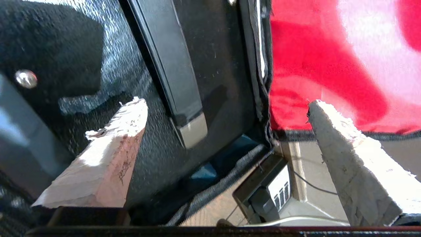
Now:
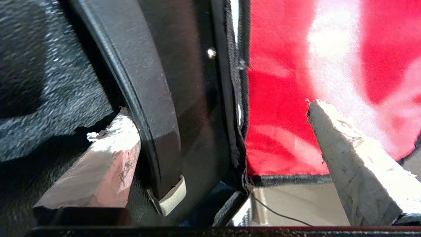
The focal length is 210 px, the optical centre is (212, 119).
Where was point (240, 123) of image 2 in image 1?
[263, 76]
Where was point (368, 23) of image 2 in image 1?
out of view
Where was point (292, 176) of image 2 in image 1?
hidden
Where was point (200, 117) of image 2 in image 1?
[222, 64]
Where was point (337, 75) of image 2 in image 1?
[369, 15]
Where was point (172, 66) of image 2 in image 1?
[192, 9]
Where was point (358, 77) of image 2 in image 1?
[396, 15]
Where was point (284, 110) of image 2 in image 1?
[310, 60]
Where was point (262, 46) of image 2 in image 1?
out of view
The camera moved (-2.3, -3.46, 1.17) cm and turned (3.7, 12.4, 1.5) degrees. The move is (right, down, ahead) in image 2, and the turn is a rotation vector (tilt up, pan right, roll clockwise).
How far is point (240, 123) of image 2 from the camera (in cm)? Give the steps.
Same point in image 1: (263, 76)
Lens distortion: small
With the camera's turn undone = (263, 76) rotated by (-3.7, -12.4, -1.5) degrees = (215, 90)
Shift in y = 90 - 123 = -33 px
Pixels from centre = 90 - 119 = -29 px
Depth = (focal length * move down - pixels from centre * move ahead) / shift = (210 * (-3.46) - (-29) * 1.17) / (-33) = (-726.6 - (-33.93)) / (-33) = -692.67 / (-33) = 21.0 cm
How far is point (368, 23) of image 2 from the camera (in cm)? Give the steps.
Same point in image 1: out of view, so can't triangulate
Depth by eye ≈ 15.3 cm
